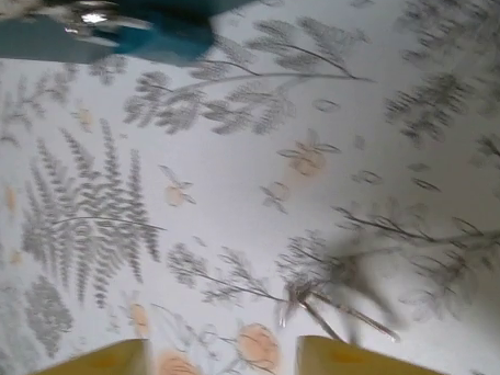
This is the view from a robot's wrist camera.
**Question:** Which way, left or right, should the padlock at (x=102, y=19) be dragged across the image to reach the key at (x=305, y=294)?
**Answer:** right

**Question:** Relative to the photo, should the key at (x=305, y=294) be pushed down or up so it arrives at the padlock at (x=102, y=19)?
**Answer:** up

**Question:** Is it true that advancing the gripper 50 mm would make its fingertips undershoot the padlock at (x=102, y=19)? (yes/no)
**Answer:** Yes

**Question:** Does forward motion of 80 mm put the gripper's fingertips on the near side of the point level with the key at (x=305, y=294)? (yes/no)
**Answer:** No

